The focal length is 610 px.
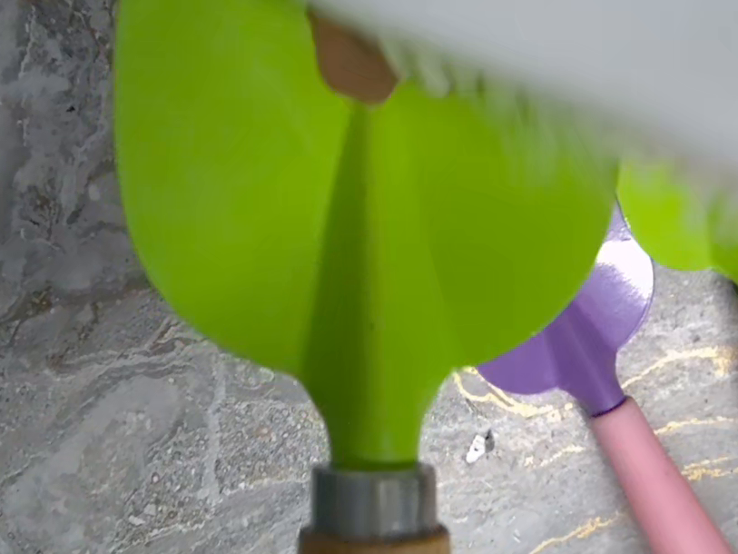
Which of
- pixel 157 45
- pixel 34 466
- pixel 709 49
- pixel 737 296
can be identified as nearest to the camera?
pixel 709 49

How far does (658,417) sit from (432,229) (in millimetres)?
173

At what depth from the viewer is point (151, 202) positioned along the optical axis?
3.51 inches

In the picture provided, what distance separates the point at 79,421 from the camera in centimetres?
23.3

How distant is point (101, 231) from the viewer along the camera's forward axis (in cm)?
22.4

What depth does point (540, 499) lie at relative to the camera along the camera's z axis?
228 millimetres

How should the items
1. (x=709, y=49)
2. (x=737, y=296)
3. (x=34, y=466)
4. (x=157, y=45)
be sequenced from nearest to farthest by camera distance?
(x=709, y=49) → (x=157, y=45) → (x=737, y=296) → (x=34, y=466)

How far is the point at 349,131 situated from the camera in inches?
3.55

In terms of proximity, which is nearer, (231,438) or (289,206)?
(289,206)

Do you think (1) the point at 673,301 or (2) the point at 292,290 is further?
(1) the point at 673,301

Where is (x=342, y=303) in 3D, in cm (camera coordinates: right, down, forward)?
(-0.4, 0.4, 9.0)

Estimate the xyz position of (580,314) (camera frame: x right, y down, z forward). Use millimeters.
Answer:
(76, 13, 216)

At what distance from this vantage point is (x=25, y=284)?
228 millimetres

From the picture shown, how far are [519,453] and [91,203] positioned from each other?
179 millimetres

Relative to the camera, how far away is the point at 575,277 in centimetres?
8.9

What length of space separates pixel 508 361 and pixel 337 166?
0.470 ft

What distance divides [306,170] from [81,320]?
0.562 ft

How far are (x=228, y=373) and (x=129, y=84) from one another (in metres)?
0.15

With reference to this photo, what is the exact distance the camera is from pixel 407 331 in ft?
0.29

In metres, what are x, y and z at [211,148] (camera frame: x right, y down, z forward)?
(-0.022, -0.017, 0.088)

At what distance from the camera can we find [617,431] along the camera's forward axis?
208mm

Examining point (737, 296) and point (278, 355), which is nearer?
point (278, 355)

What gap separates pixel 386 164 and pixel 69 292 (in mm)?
179
